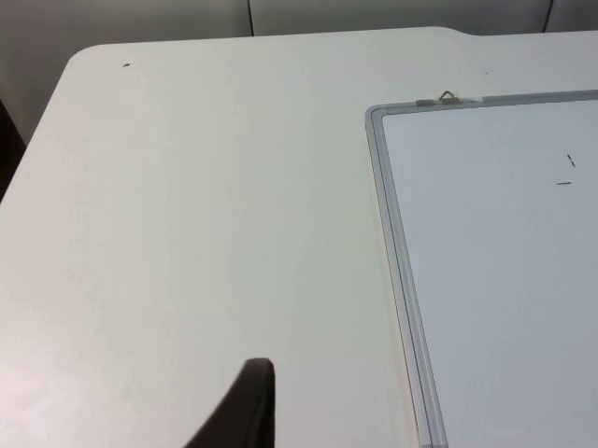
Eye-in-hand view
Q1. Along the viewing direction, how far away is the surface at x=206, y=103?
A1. Measured from the camera, the surface at x=206, y=103 is 66.3 centimetres away.

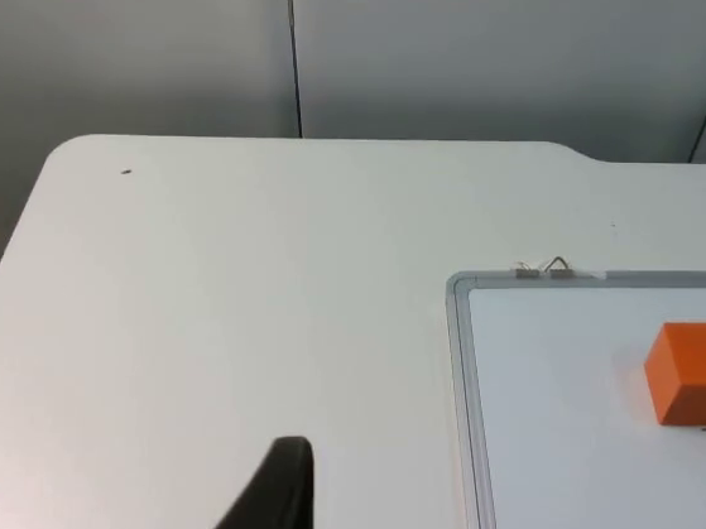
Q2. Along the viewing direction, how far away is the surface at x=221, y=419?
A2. Measured from the camera, the surface at x=221, y=419 is 54.1 centimetres away.

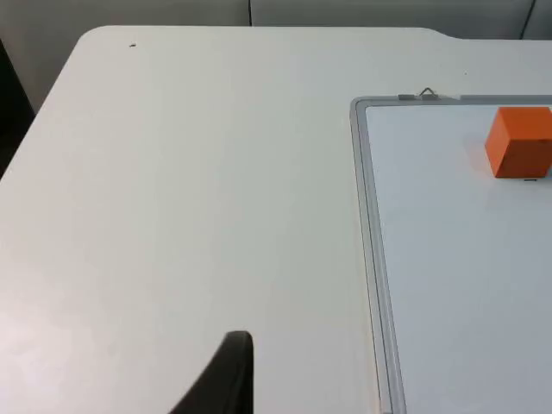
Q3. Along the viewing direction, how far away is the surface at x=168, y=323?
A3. Measured from the camera, the surface at x=168, y=323 is 43.3 centimetres away.

